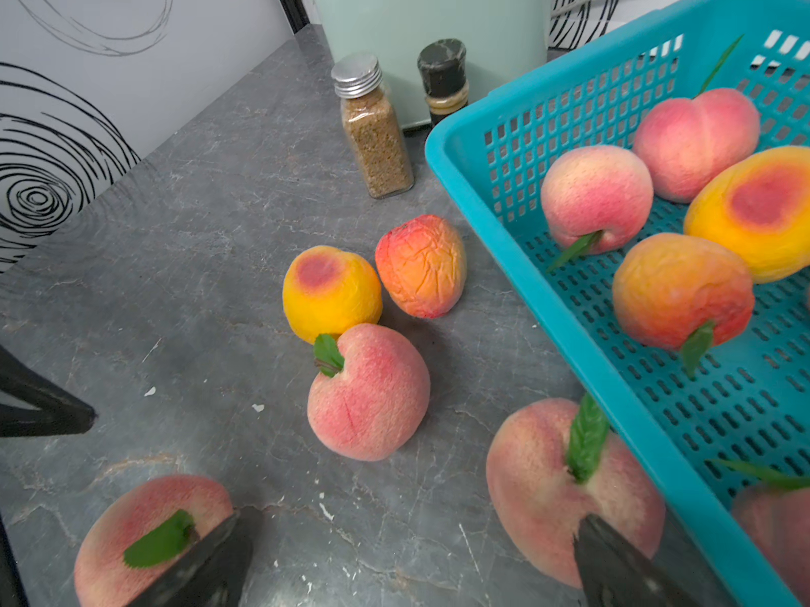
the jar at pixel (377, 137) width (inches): 1.9
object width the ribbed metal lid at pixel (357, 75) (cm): 4.0
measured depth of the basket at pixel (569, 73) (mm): 238
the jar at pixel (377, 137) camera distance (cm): 31.1
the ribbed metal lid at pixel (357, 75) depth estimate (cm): 27.7
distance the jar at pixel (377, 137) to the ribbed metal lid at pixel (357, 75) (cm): 4.9
